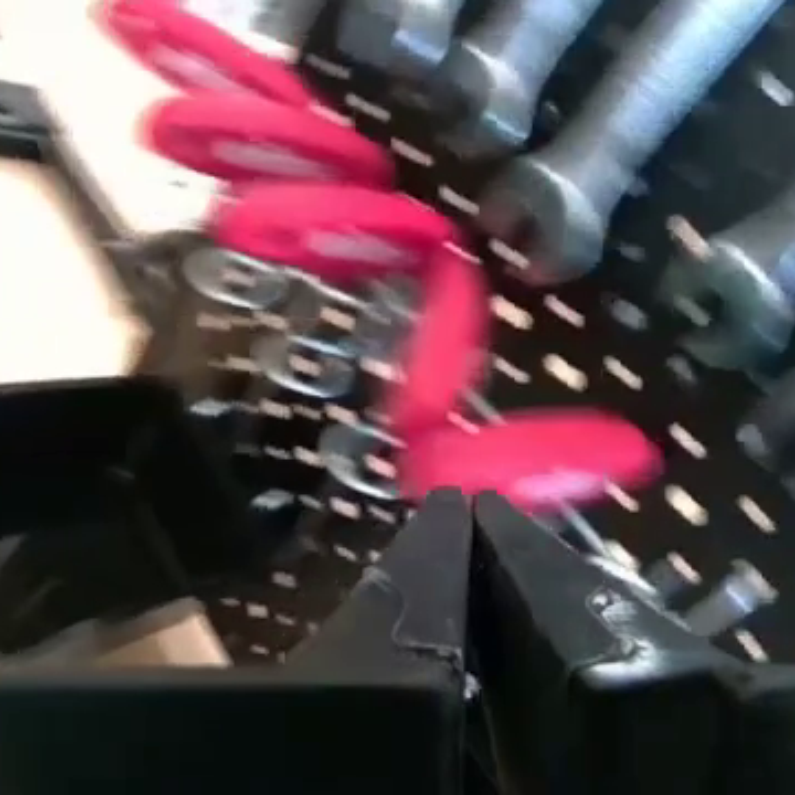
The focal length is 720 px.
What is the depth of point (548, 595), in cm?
7.1
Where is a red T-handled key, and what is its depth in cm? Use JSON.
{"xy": [177, 43], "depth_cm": 22.1}
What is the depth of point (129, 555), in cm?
30.8
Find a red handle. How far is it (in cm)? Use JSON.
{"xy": [237, 135], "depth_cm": 19.9}
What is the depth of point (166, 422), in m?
0.31
